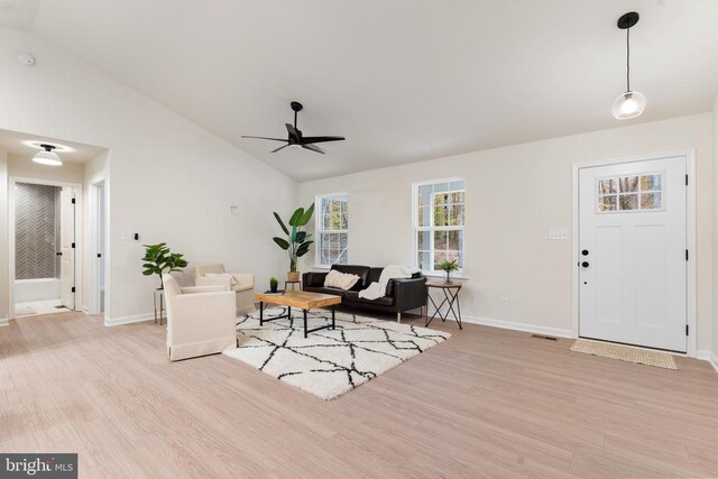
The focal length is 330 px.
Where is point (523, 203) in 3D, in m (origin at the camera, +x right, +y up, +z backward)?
(2.22, 0.48, -4.45)

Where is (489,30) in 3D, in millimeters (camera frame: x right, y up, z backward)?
(1119, 1786, -2822)

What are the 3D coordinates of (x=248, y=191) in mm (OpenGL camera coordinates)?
(-2114, 923, -6309)

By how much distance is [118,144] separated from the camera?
15.4ft

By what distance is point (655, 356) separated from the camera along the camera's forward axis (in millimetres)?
3400

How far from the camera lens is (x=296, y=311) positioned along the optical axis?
5.52 m

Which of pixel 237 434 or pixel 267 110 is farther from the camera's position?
pixel 267 110

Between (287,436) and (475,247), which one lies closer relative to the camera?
(287,436)

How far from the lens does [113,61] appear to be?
431 centimetres

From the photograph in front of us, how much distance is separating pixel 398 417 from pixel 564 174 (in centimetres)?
361

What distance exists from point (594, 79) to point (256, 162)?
17.6 feet

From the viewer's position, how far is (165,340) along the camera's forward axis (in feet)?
13.1

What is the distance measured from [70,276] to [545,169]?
779 cm

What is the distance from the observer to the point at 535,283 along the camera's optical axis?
4.33m

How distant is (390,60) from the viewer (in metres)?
3.37

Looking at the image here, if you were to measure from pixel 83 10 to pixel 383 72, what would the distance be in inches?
130

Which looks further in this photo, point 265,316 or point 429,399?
point 265,316

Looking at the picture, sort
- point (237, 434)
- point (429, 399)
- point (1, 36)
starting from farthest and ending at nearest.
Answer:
1. point (1, 36)
2. point (429, 399)
3. point (237, 434)

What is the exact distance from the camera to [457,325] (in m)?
4.69

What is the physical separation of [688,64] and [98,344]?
647cm

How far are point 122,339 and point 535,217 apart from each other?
5.41 metres

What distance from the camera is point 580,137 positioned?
4.03 meters

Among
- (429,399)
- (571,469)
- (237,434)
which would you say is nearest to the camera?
(571,469)
